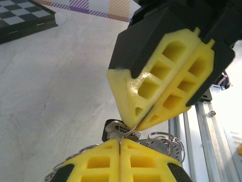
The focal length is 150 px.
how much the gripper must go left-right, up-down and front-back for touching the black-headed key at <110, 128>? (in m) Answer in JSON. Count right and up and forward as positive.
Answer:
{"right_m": -0.007, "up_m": 0.003, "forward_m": 0.015}
